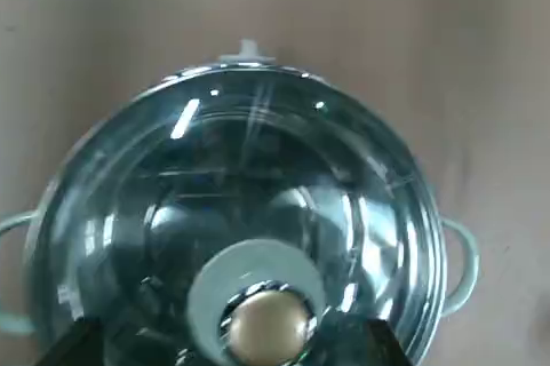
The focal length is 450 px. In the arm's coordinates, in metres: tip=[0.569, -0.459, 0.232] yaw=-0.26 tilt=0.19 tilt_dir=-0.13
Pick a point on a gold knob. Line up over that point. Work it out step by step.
Gold knob: at (264, 326)
Where the gripper would land: (222, 280)
Error right in the picture ≈ 0.016 m
Error up in the picture ≈ -0.018 m
Picture right, in the arm's axes = (cos(yaw), sin(yaw)) = (cos(-0.26), sin(-0.26)) = (0.966, -0.257)
Picture up, in the arm's axes = (-sin(yaw), cos(yaw)) = (0.257, 0.966)
Move = error right * picture right + error up * picture up = 0.016 * (0.966, -0.257) + (-0.018) * (0.257, 0.966) = (0.011, -0.021) m
New position = tip + move = (0.569, -0.459) + (0.011, -0.021) = (0.580, -0.480) m
Length of the move = sqrt(0.011^2 + (-0.021)^2) = 0.024 m
Already lined up (within 0.02 m)? 0.024 >= 0.02, so no
